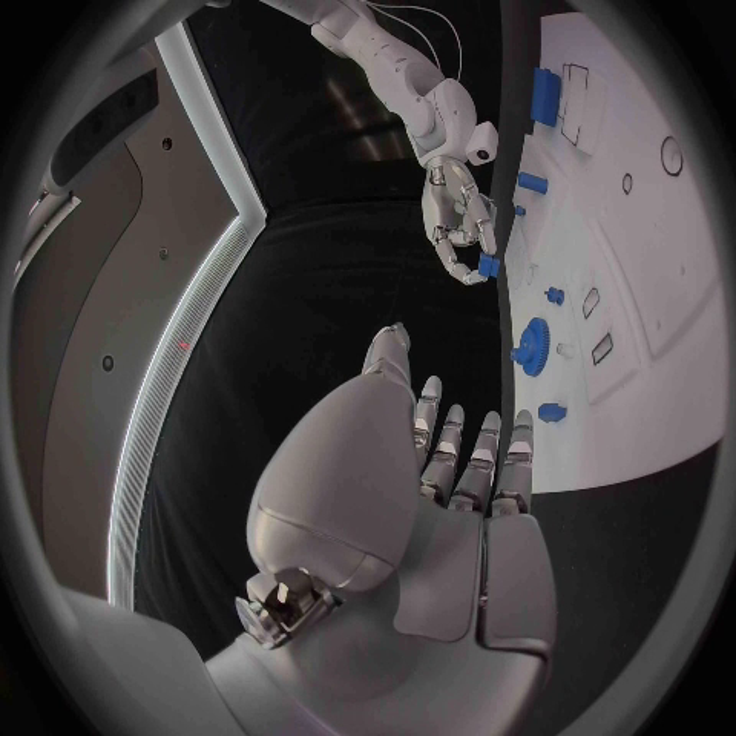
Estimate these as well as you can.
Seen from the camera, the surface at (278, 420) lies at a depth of 71.2 centimetres.
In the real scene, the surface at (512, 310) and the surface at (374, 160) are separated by 120.0 centimetres, point to point.
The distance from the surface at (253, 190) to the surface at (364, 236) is 115.5 centimetres.
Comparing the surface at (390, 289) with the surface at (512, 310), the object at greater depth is the surface at (390, 289).
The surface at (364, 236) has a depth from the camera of 101.6 centimetres.
